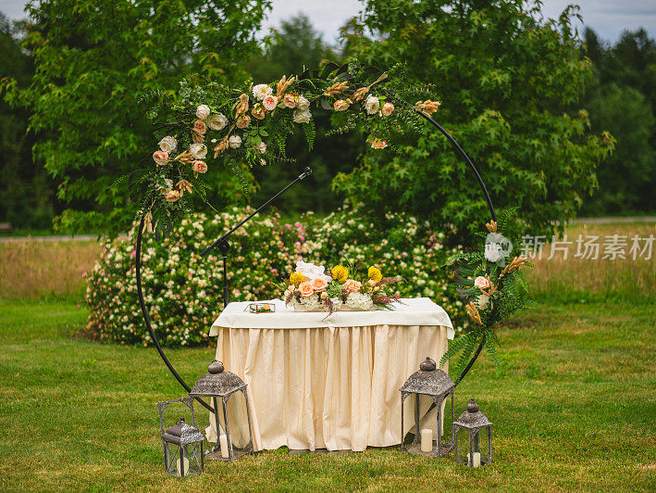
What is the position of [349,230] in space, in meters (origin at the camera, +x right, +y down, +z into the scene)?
(0.29, -0.22, 9.54)

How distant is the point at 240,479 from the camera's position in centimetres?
428

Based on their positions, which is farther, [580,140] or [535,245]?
[580,140]

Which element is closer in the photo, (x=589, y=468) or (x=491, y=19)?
(x=589, y=468)

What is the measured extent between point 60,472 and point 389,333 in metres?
2.31

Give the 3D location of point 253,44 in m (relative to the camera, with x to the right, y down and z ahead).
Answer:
(-1.08, -2.90, 10.06)

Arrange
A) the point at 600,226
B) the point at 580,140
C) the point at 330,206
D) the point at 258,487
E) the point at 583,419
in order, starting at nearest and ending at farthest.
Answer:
the point at 258,487, the point at 583,419, the point at 600,226, the point at 330,206, the point at 580,140

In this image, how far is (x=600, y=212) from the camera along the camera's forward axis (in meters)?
36.2

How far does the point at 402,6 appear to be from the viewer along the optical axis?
954cm

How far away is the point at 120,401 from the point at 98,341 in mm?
3135

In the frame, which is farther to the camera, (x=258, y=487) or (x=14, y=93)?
(x=14, y=93)

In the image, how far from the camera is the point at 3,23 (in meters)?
34.3

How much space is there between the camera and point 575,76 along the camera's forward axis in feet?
32.0

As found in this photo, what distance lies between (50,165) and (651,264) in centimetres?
984

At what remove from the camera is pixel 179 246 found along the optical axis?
28.4 feet

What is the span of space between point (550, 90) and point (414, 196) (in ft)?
7.99

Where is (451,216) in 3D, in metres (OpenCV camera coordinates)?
(1.62, -0.39, 9.13)

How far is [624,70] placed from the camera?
4101 centimetres

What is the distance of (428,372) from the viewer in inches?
182

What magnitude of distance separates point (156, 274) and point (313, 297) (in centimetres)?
420

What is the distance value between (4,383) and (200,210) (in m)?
3.43

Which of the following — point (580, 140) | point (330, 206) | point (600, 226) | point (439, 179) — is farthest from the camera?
point (580, 140)

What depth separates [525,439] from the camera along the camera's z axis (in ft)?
16.4
